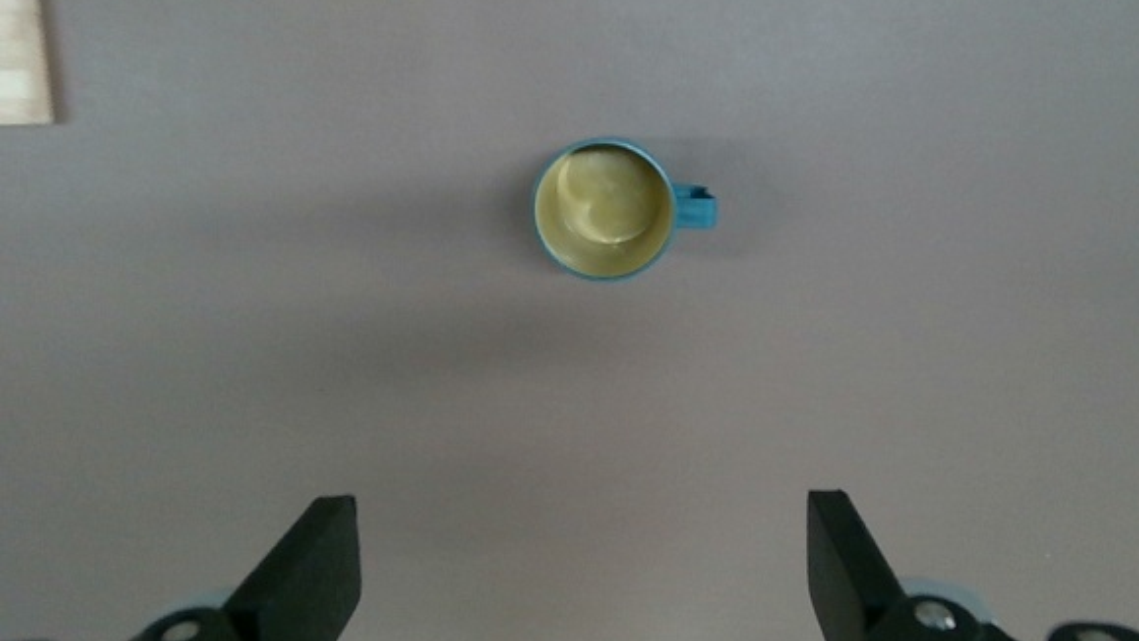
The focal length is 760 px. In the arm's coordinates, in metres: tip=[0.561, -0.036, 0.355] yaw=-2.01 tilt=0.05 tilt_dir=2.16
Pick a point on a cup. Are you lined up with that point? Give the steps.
Cup: at (610, 209)
Spot straight below the gripper: (628, 228)
Error right in the picture ~ -0.012 m
Error up in the picture ~ 0.013 m
Picture right, in the arm's axes = (cos(yaw), sin(yaw)) = (cos(-2.01), sin(-2.01)) = (-0.425, -0.905)
Picture up, in the arm's axes = (-sin(yaw), cos(yaw)) = (0.905, -0.425)
Move = error right * picture right + error up * picture up = -0.012 * (-0.425, -0.905) + 0.013 * (0.905, -0.425) = (0.017, 0.005) m
Goal = tip + move = (0.561, -0.036) + (0.017, 0.005) = (0.578, -0.031) m
Distance to move = sqrt(0.017**2 + 0.005**2) = 0.018 m
Lined up (within 0.02 m)? 0.018 < 0.02, so yes
